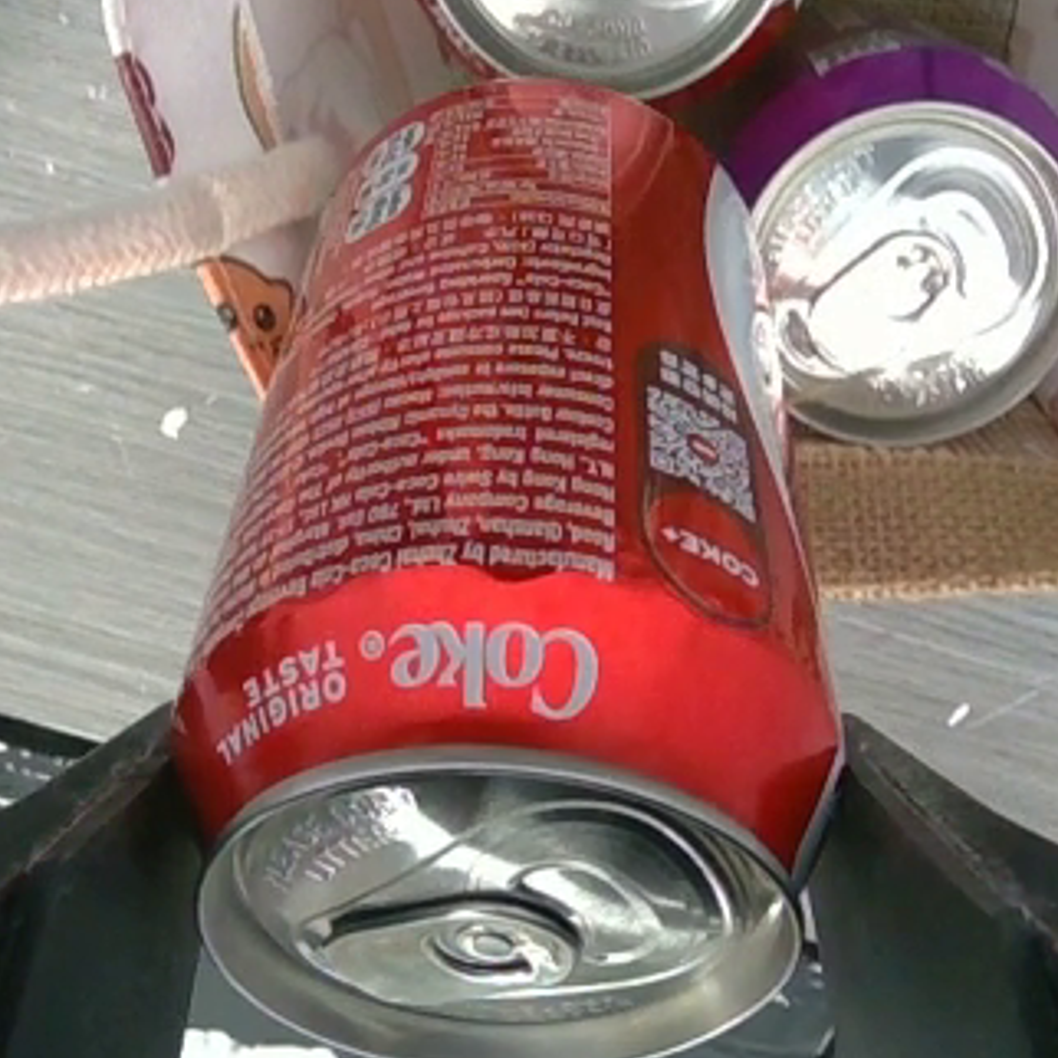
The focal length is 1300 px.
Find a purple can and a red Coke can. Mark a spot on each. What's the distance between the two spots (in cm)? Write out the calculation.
Purple can: pixel (915, 267), depth ≈ 19.8 cm
Red Coke can: pixel (514, 533), depth ≈ 10.8 cm
Offset across the image ≈ 7.5 cm
Depth offset = 19.8 - 10.8 = 9.0 cm
Distance = sqrt(offset across the image^2 + depth offset^2) = sqrt(7.5^2 + 9.0^2) = 11.7 cm
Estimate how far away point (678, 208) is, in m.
0.151
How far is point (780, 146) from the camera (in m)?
0.197
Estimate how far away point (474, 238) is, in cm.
13.9
